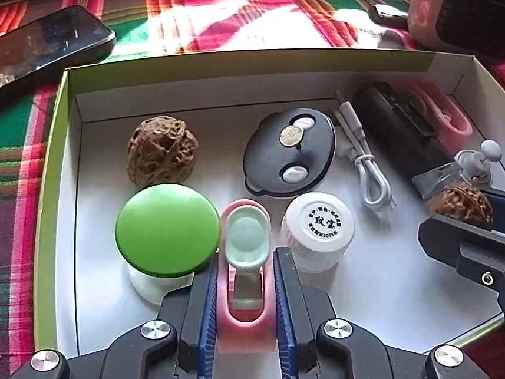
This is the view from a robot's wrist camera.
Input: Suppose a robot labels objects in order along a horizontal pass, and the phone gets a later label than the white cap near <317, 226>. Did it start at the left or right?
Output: right
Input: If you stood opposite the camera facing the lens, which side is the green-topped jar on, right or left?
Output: right
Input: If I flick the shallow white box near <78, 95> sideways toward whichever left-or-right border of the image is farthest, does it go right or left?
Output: right
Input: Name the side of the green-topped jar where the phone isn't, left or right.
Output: right
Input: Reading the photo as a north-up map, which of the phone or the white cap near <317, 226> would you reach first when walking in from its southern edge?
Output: the white cap
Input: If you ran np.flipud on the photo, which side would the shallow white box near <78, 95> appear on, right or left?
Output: left
